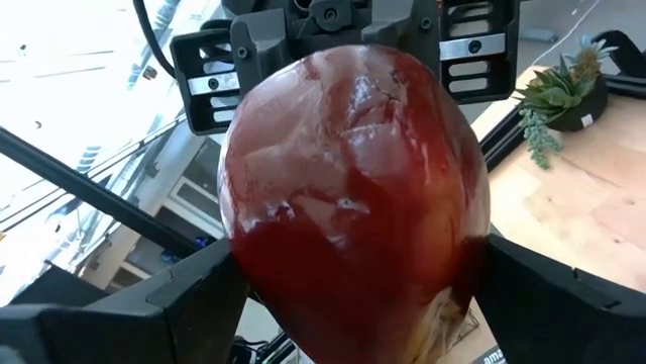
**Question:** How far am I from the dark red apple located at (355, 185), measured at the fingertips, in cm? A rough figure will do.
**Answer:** Roughly 5 cm.

